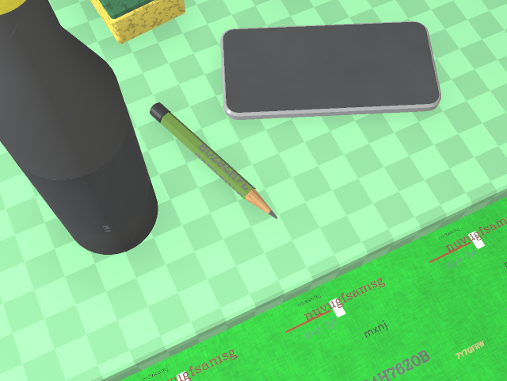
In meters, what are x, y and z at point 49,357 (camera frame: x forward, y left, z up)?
(0.378, 0.121, -0.099)

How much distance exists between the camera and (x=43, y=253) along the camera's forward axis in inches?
15.89

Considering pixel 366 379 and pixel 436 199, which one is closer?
pixel 436 199

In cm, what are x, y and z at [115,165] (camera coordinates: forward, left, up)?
(31.1, 6.8, 1.2)

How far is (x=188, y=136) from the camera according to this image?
0.427 meters

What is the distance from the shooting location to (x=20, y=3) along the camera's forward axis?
215 millimetres

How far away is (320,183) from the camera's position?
425mm

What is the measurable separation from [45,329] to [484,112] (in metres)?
0.327

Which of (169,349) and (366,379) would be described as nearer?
(169,349)

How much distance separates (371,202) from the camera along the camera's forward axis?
0.420m

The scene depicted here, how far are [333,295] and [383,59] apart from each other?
85.5 cm

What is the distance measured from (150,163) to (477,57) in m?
0.250

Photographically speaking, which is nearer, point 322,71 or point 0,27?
point 0,27

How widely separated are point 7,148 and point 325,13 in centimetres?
28.2

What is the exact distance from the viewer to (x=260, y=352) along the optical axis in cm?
120.8

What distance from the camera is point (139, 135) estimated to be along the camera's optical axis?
438 mm

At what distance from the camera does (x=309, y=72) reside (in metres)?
0.450
